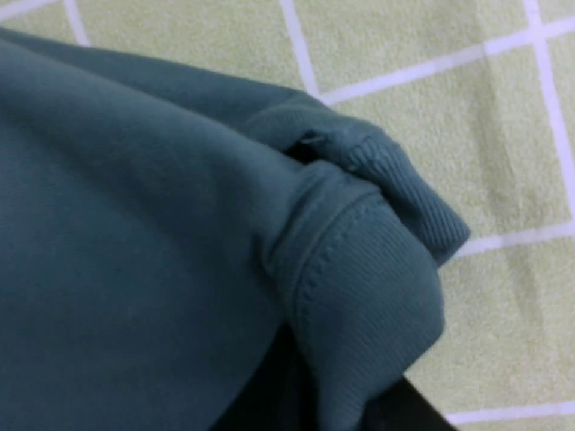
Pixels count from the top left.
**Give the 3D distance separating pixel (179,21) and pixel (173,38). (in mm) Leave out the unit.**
4

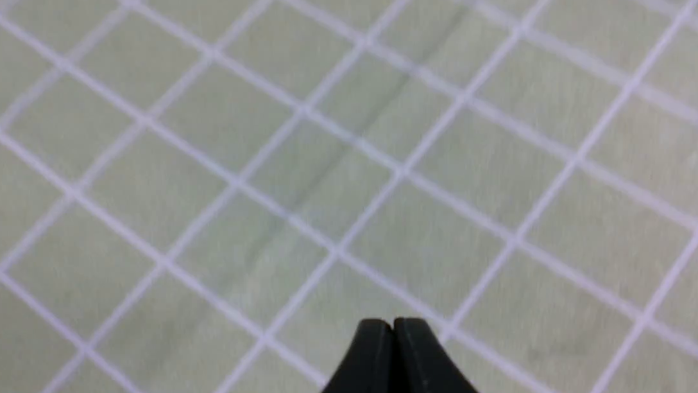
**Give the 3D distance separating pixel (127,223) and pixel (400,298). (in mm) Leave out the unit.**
105

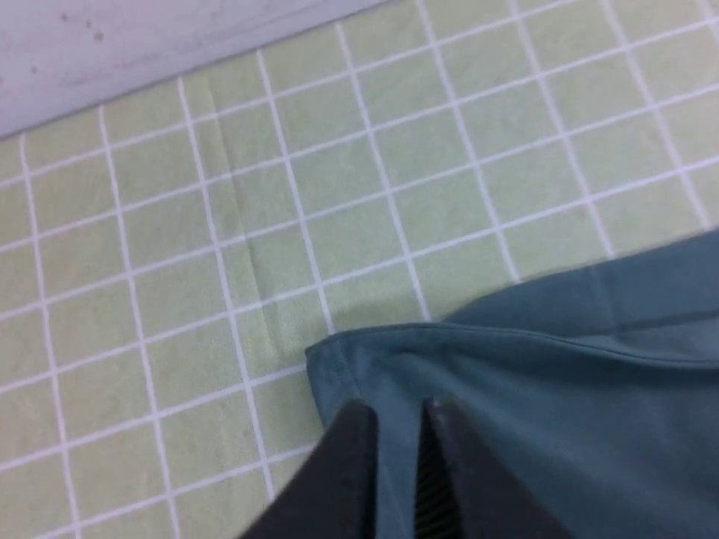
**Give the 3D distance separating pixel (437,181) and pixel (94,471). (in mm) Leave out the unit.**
215

